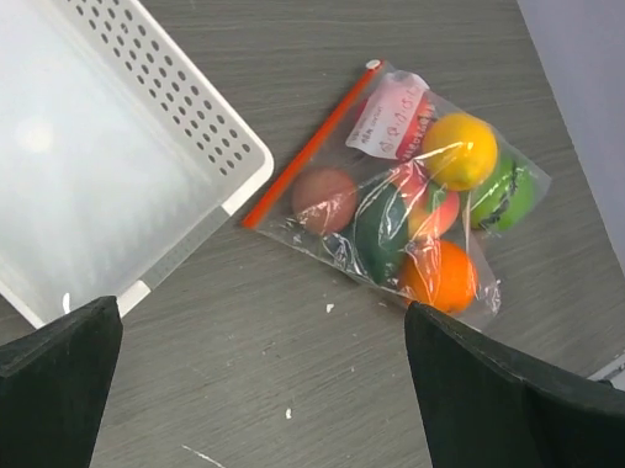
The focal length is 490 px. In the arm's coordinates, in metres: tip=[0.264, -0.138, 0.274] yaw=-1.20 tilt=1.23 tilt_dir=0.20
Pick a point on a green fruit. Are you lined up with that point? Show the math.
Green fruit: at (503, 198)
Going straight down, the gripper lands at: (118, 366)
Error right in the image ~ 0.332 m
Error up in the image ~ 0.168 m
Image right, in the arm's axes = (cos(yaw), sin(yaw)) = (cos(-1.20), sin(-1.20)) = (0.362, -0.932)
Image up, in the arm's axes = (-sin(yaw), cos(yaw)) = (0.932, 0.362)
Move = error right * image right + error up * image up = 0.332 * (0.362, -0.932) + 0.168 * (0.932, 0.362) = (0.277, -0.249) m
New position = tip + move = (0.264, -0.138) + (0.277, -0.249) = (0.541, -0.387) m
Length of the move = sqrt(0.277**2 + (-0.249)**2) = 0.372 m
Lined up (within 0.02 m)? 0.372 >= 0.02, so no
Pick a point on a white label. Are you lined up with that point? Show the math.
White label: at (387, 127)
Going straight down, the gripper lands at: (118, 366)
Error right in the image ~ 0.211 m
Error up in the image ~ 0.225 m
Image right, in the arm's axes = (cos(yaw), sin(yaw)) = (cos(-1.20), sin(-1.20)) = (0.362, -0.932)
Image up, in the arm's axes = (-sin(yaw), cos(yaw)) = (0.932, 0.362)
Move = error right * image right + error up * image up = 0.211 * (0.362, -0.932) + 0.225 * (0.932, 0.362) = (0.286, -0.115) m
New position = tip + move = (0.264, -0.138) + (0.286, -0.115) = (0.550, -0.253) m
Length of the move = sqrt(0.286**2 + (-0.115)**2) = 0.308 m
Lined up (within 0.02 m)? 0.308 >= 0.02, so no
